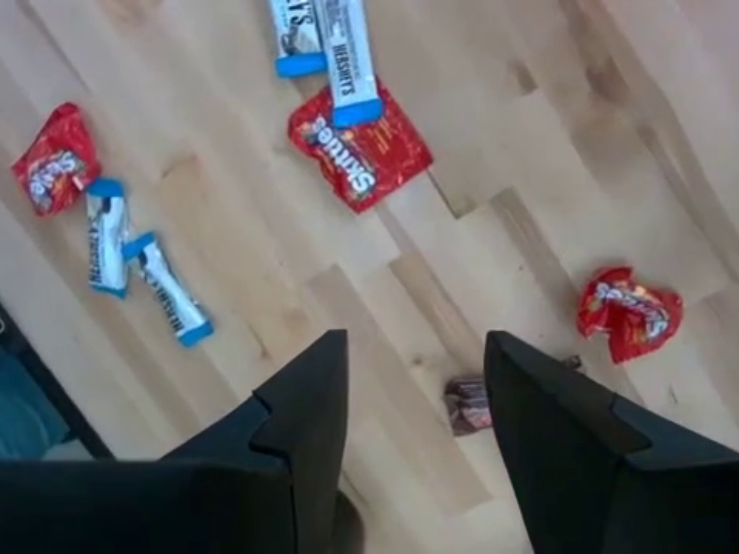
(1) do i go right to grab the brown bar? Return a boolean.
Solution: True
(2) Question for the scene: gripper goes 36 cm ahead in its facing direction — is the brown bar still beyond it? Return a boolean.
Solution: False
